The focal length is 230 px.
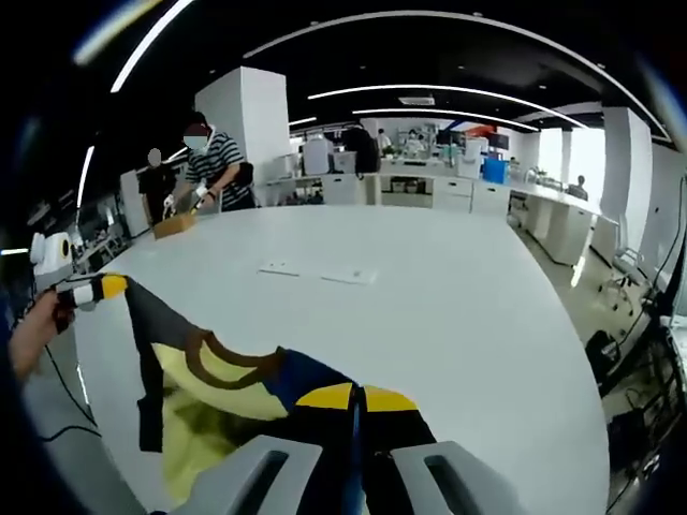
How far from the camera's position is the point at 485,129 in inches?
167.52

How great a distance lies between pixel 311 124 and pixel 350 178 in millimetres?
4830

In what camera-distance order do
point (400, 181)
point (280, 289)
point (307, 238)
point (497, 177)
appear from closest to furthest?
point (280, 289), point (307, 238), point (497, 177), point (400, 181)

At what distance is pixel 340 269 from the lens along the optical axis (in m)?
0.521

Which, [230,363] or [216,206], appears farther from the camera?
[216,206]

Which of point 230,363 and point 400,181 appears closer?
point 230,363

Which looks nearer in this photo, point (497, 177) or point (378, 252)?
point (378, 252)

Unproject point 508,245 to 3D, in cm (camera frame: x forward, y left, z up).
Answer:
(58.8, -49.0, 10.4)

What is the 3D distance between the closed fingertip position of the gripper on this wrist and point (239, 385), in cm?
14.6

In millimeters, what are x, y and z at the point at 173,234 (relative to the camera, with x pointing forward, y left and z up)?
(1044, 1082, 266)

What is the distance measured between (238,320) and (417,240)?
0.510 meters

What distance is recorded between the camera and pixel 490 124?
4.194 meters

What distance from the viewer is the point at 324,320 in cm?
38.2

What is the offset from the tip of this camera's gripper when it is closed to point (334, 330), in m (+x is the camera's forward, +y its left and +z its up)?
(0.232, 0.040, -0.030)

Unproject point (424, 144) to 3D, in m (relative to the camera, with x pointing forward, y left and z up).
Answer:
(4.837, -1.830, 3.399)

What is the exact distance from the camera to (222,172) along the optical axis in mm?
1215

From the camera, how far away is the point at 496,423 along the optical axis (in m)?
0.192

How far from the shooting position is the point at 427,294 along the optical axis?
422 mm

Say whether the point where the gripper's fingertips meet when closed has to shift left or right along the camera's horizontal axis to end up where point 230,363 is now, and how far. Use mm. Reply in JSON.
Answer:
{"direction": "left", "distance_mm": 146}

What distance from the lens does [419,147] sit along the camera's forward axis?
15.140 feet

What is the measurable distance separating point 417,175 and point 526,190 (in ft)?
3.944

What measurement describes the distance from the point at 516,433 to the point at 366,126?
21.754 feet

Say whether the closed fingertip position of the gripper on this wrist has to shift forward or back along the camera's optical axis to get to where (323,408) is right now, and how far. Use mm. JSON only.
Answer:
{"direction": "back", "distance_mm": 46}

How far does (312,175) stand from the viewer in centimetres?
225.1

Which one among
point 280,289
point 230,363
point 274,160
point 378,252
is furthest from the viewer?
point 274,160

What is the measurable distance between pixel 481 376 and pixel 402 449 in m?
0.272

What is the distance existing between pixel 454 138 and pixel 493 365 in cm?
597.6
